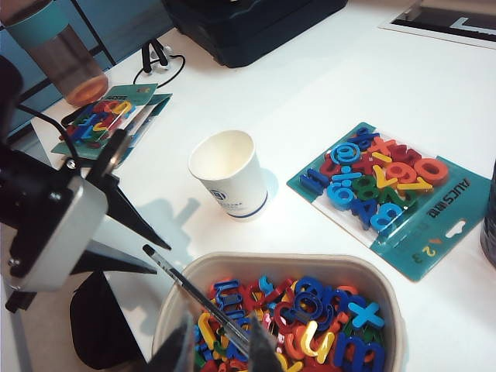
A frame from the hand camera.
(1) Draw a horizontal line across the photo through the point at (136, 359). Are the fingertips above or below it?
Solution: above
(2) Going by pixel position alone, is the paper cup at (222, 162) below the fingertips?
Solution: no
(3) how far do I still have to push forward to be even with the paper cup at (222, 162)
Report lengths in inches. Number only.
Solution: 11.5
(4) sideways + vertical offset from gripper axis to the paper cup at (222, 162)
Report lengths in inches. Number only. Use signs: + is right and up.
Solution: [-1.2, -4.1]
